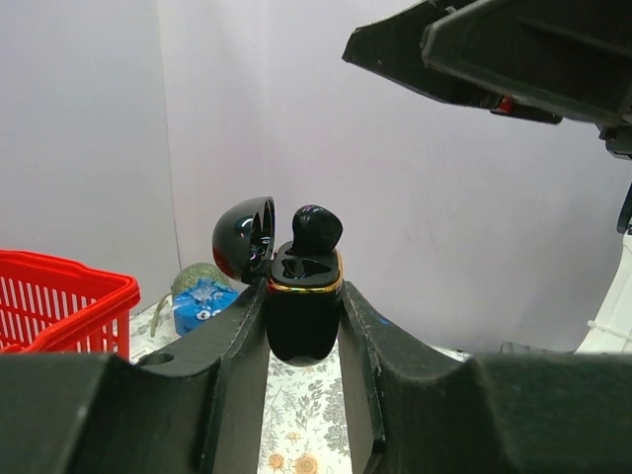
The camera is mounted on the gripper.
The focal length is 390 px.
Which one's nearer, point (59, 159) or point (182, 41)?

point (59, 159)

Which one's nearer, point (551, 71) or point (276, 180)?

point (551, 71)

Which one's nearer, point (63, 385) or point (505, 160)?

point (63, 385)

How far does the camera sit from point (338, 85) in mm? Just the number.

690

What's the spatial distance between point (182, 41) and point (63, 385) in mm? Just the number.

878

Based on this photo, what's the distance between point (505, 160) and point (276, 180) in mm? Just the number.

424

